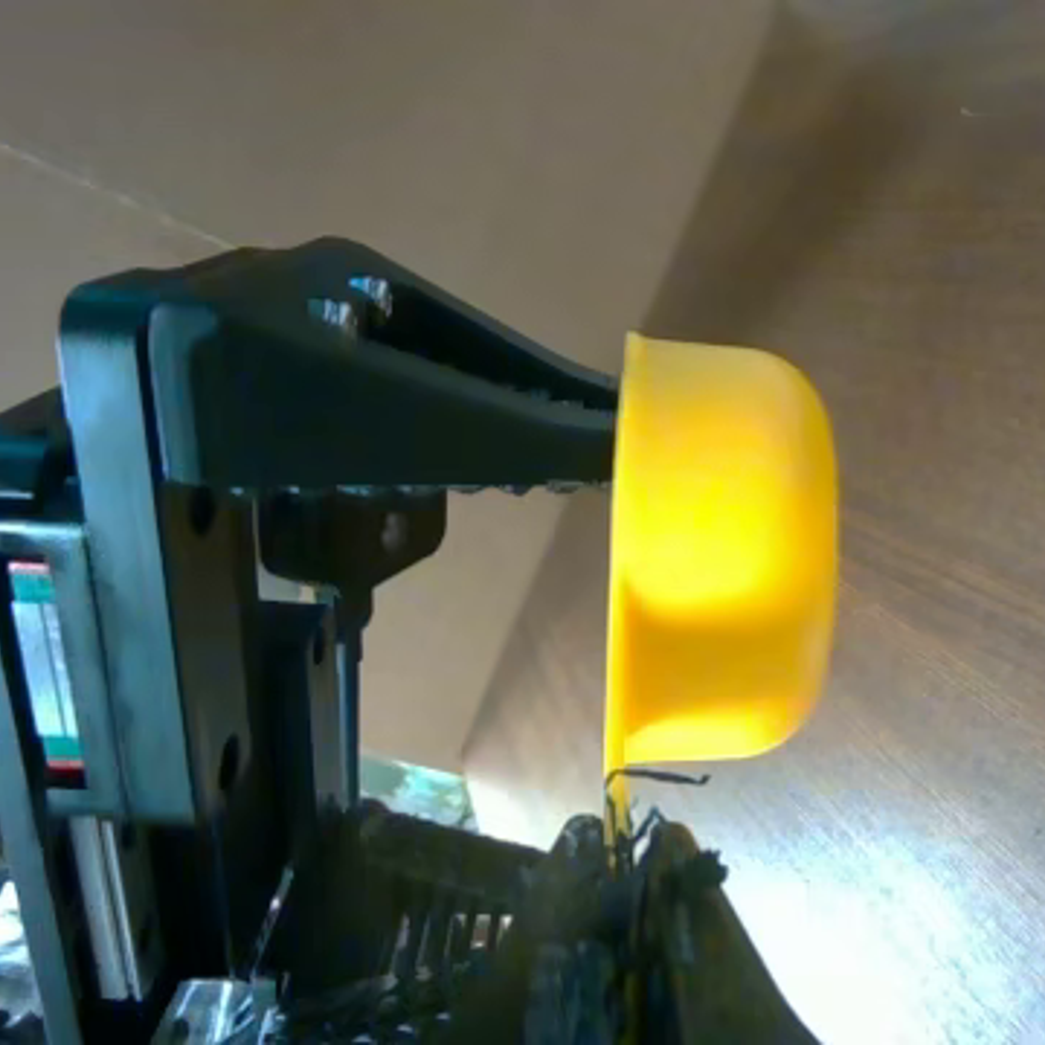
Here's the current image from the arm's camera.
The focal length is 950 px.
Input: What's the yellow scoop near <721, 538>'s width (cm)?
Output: I'd estimate 2.4cm.
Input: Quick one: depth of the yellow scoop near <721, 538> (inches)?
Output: Approximately 3.9in.
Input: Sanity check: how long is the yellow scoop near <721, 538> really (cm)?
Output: I'd guess 4.6cm.
